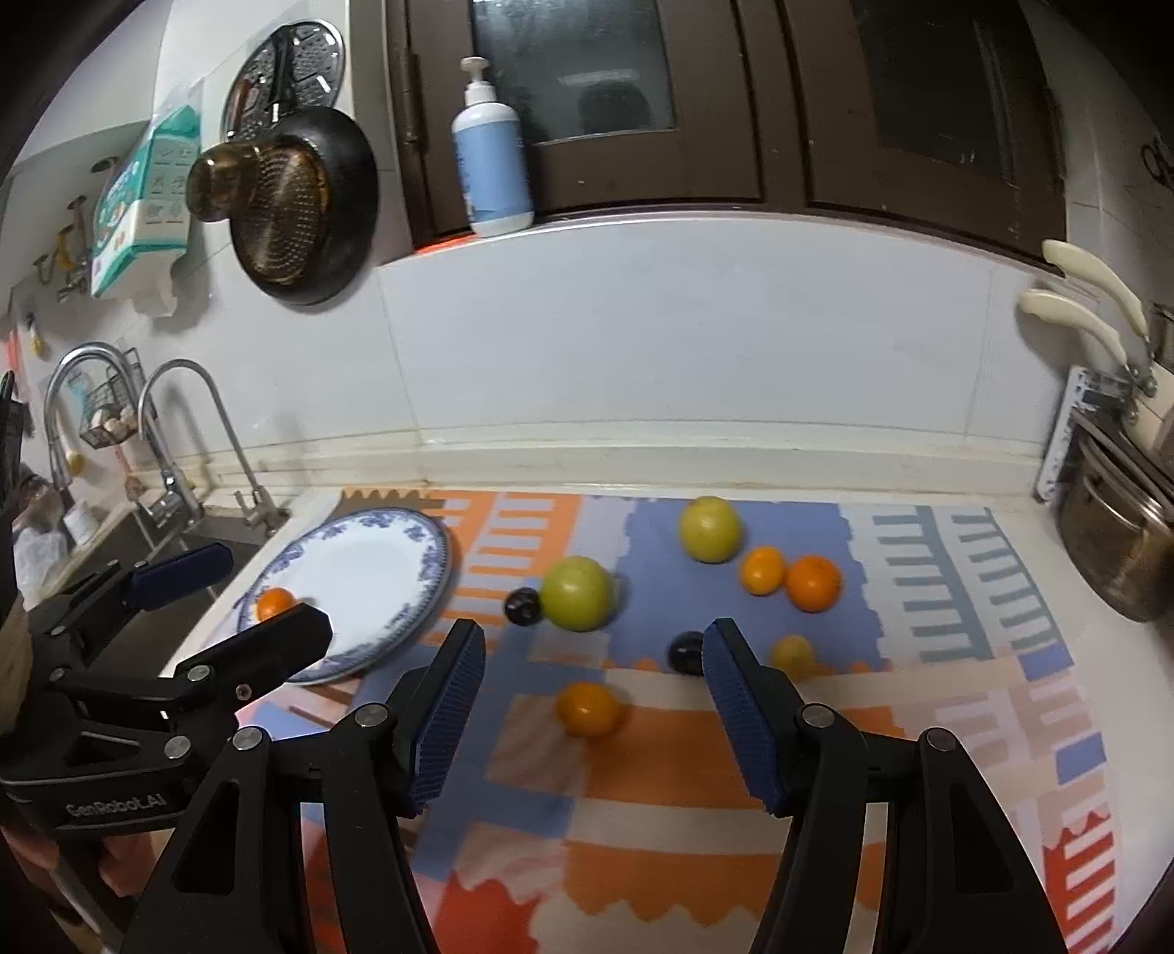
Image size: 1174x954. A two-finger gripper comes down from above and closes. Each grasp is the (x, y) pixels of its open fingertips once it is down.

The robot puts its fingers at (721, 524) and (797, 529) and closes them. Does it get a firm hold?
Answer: No

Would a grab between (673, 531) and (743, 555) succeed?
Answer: Yes

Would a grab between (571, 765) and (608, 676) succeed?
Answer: Yes

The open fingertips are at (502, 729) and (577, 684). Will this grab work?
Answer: No

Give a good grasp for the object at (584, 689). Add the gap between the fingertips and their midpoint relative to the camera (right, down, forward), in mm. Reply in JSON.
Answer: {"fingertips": [[569, 753], [607, 686]], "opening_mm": 48, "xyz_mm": [-3, 121, 236]}

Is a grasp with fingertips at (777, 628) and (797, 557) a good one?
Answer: Yes

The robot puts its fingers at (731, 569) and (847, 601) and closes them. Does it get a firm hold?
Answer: Yes

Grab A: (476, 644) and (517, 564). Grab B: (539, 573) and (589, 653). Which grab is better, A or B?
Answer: B

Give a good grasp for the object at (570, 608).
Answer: [[516, 630], [613, 574]]

